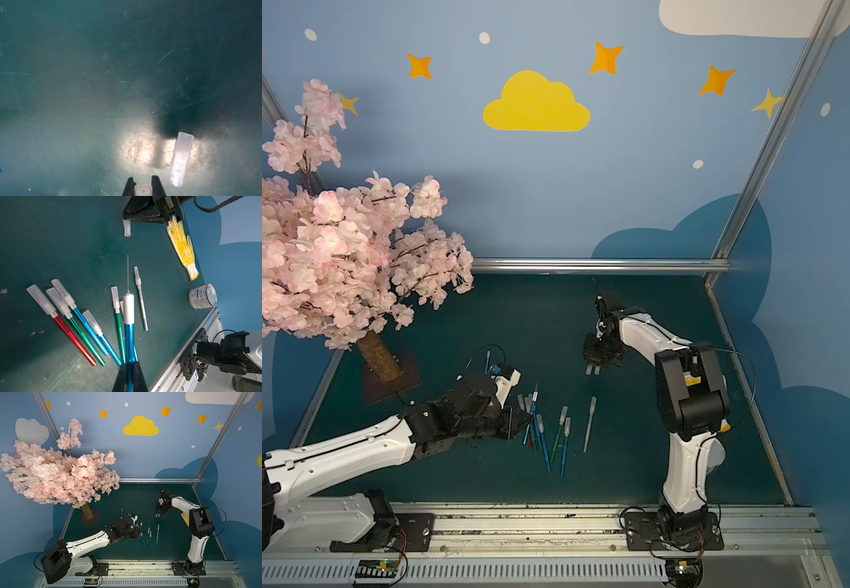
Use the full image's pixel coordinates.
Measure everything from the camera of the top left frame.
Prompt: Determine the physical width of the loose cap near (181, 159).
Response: around 1.3 cm

